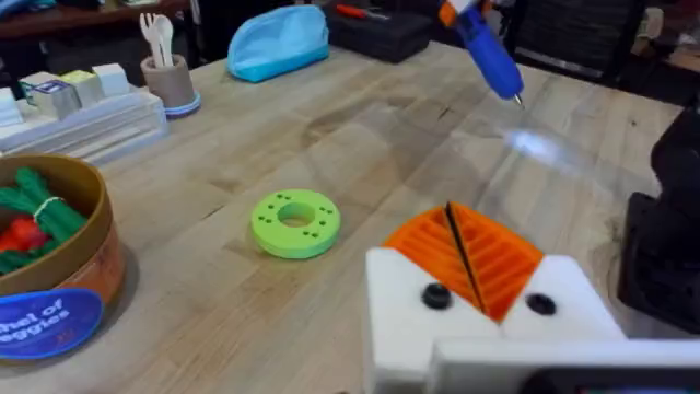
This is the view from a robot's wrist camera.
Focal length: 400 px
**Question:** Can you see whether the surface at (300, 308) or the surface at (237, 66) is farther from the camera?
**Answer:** the surface at (237, 66)

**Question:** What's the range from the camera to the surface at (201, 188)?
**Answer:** 450 mm

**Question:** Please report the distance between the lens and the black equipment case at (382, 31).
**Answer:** 775 mm

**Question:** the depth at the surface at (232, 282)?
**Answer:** 352 mm

